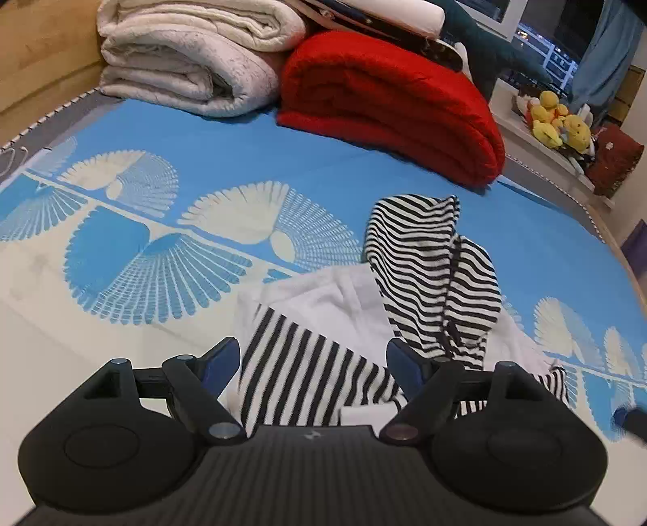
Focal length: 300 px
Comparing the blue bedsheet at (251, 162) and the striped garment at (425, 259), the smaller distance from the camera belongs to the striped garment.
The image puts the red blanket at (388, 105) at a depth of 55.3 centimetres.
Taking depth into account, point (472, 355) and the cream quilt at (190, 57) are 78.5 centimetres apart.
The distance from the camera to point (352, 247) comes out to 43.0 centimetres.
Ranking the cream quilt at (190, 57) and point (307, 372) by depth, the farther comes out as the cream quilt at (190, 57).
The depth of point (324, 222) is 45.4 centimetres.
